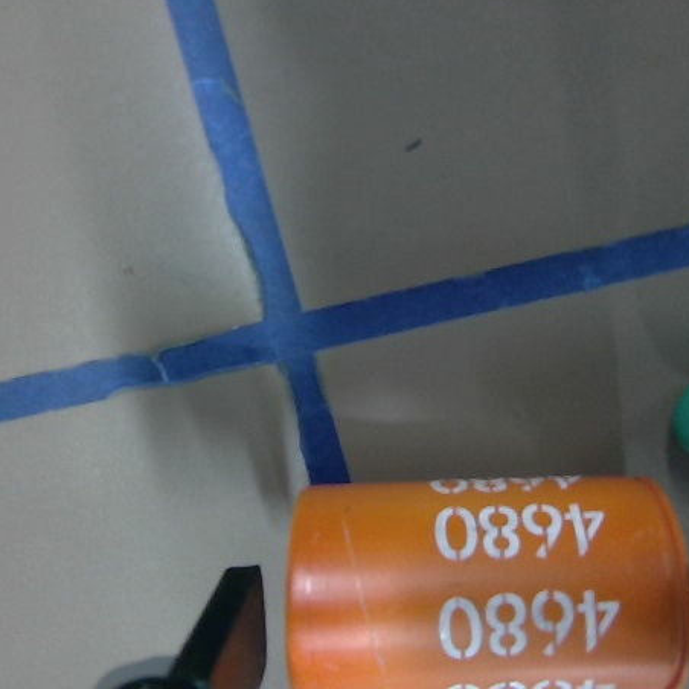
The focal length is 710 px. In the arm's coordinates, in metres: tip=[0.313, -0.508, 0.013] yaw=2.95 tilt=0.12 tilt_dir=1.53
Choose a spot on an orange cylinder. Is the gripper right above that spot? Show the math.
Orange cylinder: pixel (500, 583)
Spot straight below the gripper: (473, 579)
Error right in the image ≈ 0.003 m
Error up in the image ≈ 0.012 m
Image right, in the arm's axes = (cos(yaw), sin(yaw)) = (cos(2.95), sin(2.95)) = (-0.982, 0.190)
Image up, in the arm's axes = (-sin(yaw), cos(yaw)) = (-0.190, -0.982)
Move = error right × image right + error up × image up = 0.003 × (-0.982, 0.190) + 0.012 × (-0.190, -0.982) = (-0.005, -0.011) m
New position = tip + move = (0.313, -0.508) + (-0.005, -0.011) = (0.308, -0.519) m
Distance to move = √((-0.005)² + (-0.011)²) = 0.012 m
Lined up (within 0.02 m)? 0.012 < 0.02, so yes
